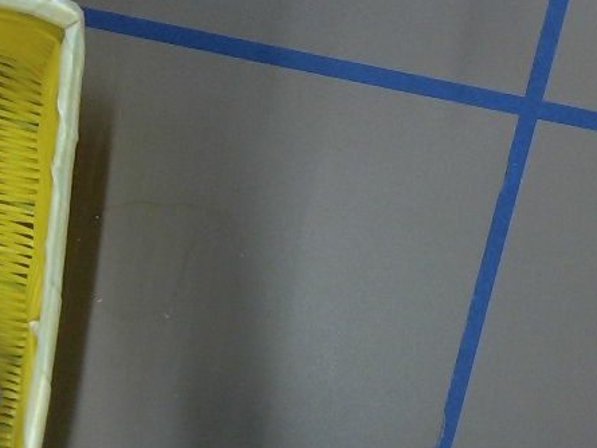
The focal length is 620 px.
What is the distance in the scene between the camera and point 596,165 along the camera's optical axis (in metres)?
0.34

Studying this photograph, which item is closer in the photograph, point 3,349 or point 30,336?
point 30,336

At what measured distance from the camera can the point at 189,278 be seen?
0.36 m

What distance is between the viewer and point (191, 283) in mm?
357

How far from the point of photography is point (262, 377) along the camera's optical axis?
367mm

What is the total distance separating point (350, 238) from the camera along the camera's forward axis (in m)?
0.35

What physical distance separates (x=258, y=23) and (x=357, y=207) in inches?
4.50

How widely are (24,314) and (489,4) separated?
30.6 cm

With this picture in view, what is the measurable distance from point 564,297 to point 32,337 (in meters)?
0.28

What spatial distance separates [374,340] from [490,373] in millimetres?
70

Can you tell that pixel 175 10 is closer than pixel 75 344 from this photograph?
Yes

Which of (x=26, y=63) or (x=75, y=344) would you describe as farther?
(x=75, y=344)

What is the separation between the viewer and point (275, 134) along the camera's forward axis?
0.34 m

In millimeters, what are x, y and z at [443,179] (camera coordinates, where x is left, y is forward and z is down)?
(-81, 343, -25)

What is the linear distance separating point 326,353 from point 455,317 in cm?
7.7

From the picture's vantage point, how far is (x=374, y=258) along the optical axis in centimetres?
35.2

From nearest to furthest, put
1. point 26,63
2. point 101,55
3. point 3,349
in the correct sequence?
point 26,63 < point 101,55 < point 3,349

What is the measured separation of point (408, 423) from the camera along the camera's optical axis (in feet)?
1.22

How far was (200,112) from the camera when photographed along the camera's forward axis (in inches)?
13.31

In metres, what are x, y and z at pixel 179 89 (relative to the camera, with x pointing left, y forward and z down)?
(0.065, 0.336, -0.074)

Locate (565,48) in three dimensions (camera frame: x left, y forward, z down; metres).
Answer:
(-0.144, 0.328, -0.094)

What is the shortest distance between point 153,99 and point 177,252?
3.41 inches

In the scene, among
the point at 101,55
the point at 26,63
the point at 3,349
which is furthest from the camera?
the point at 3,349
